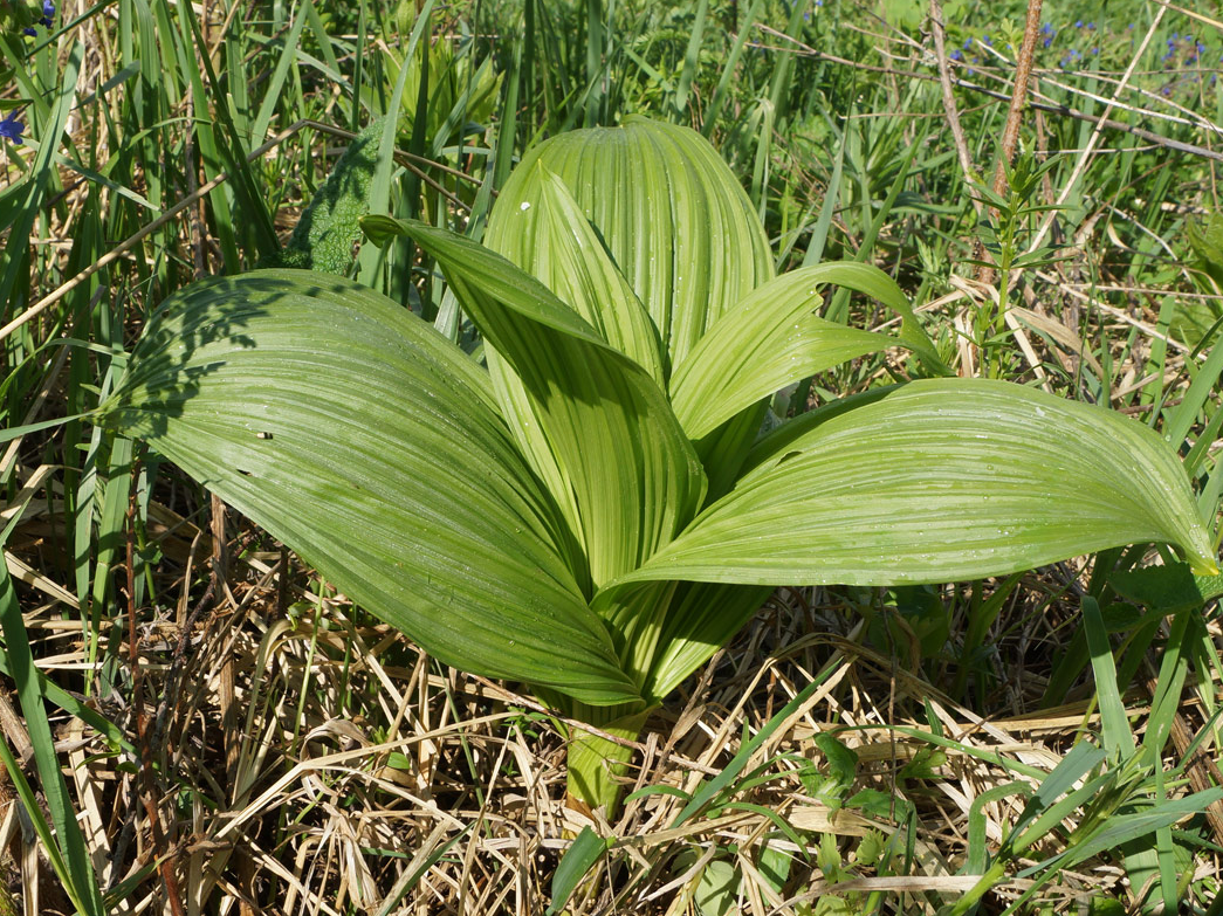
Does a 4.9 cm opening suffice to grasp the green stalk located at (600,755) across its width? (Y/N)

Y

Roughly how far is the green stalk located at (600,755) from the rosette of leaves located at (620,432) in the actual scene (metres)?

0.153 m

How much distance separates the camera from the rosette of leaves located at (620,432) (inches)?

23.0 in

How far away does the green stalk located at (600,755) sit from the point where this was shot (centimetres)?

63.4 cm

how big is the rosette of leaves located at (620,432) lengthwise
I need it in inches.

17.2 in

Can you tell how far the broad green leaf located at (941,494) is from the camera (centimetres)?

54.4 cm

